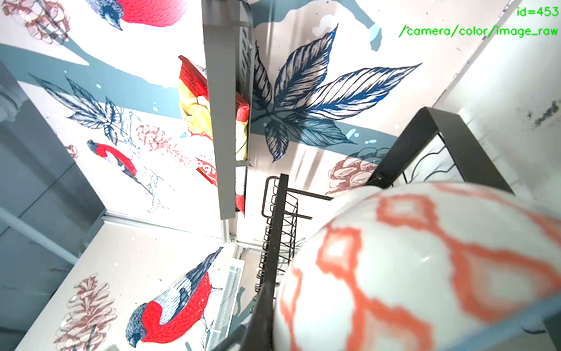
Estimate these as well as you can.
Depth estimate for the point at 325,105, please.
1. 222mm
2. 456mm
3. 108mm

2. 456mm

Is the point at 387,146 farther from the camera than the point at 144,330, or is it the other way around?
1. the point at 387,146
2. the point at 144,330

2. the point at 144,330

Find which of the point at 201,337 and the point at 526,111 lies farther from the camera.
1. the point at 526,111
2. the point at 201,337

2. the point at 201,337

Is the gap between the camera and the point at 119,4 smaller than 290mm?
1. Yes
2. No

2. No

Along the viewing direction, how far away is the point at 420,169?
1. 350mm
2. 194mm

1. 350mm

